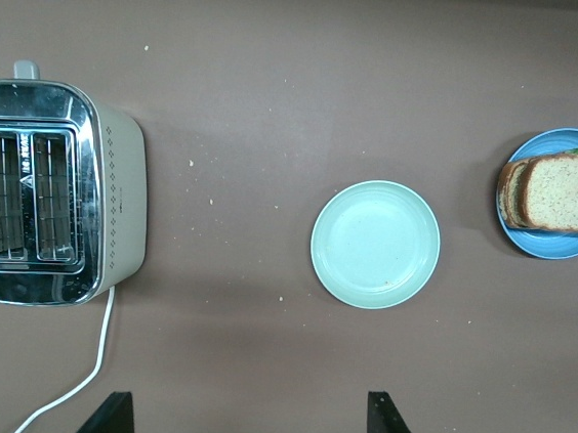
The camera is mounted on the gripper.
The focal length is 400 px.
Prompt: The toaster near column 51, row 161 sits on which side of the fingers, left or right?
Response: left

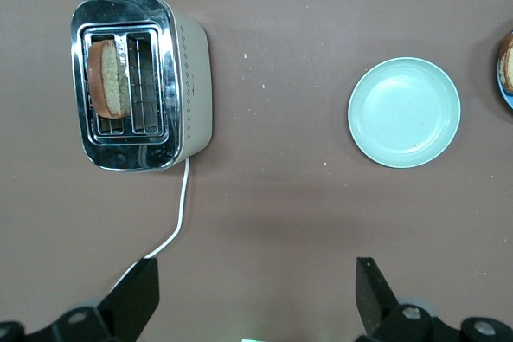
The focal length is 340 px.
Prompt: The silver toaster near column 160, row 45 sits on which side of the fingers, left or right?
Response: left

